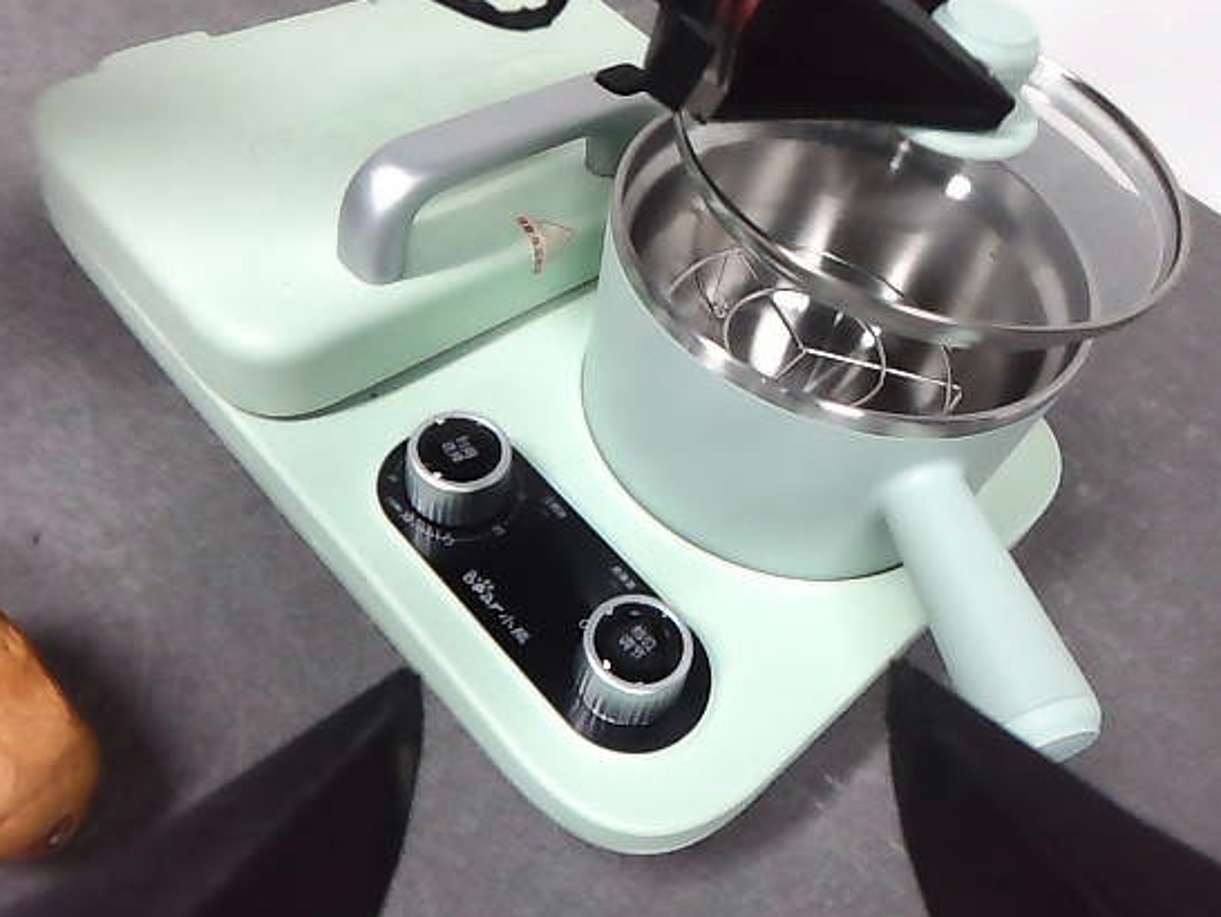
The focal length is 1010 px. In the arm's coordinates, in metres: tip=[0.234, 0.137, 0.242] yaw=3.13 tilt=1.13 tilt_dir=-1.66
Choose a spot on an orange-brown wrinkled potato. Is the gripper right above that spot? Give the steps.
Orange-brown wrinkled potato: pixel (12, 752)
Where the gripper would land: below the picture
Error right in the picture ≈ -0.146 m
Error up in the picture ≈ 0.062 m
Picture right, in the arm's axes = (cos(yaw), sin(yaw)) = (cos(3.13), sin(3.13)) = (-1.000, 0.012)
Picture up, in the arm's axes = (-sin(yaw), cos(yaw)) = (-0.012, -1.000)
Move = error right × picture right + error up × picture up = -0.146 × (-1.000, 0.012) + 0.062 × (-0.012, -1.000) = (0.145, -0.064) m
New position = tip + move = (0.234, 0.137) + (0.145, -0.064) = (0.379, 0.073) m
Length of the move = √(0.145² + (-0.064)²) = 0.158 m
Lined up (within 0.02 m)? 0.158 ≥ 0.02, so no
